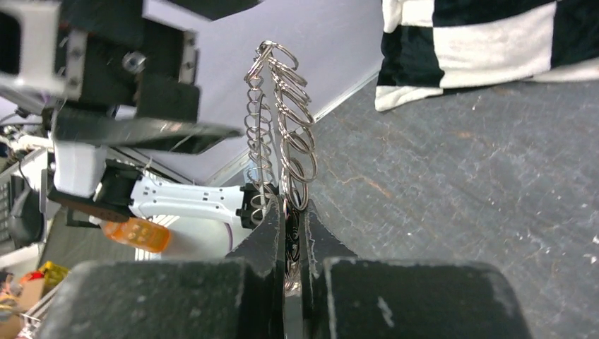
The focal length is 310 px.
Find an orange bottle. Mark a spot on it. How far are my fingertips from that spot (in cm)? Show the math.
Where the fingertips would meet: pixel (294, 204), depth ≈ 15.0 cm
Orange bottle: pixel (138, 233), depth ≈ 80.6 cm
Ahead = object depth - fingertip depth = 80.6 - 15.0 = 65.6 cm
Right of the fingertips ≈ -42.3 cm
Down from the fingertips ≈ 15.0 cm
Straight-line distance = √(ahead² + right² + down²) = √(65.6² + (-42.3)² + 15.0²) = 79.5 cm
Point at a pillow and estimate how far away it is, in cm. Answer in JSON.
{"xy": [460, 44], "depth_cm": 49.8}
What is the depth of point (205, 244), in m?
0.785
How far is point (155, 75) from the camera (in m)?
0.238
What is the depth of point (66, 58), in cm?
20.7
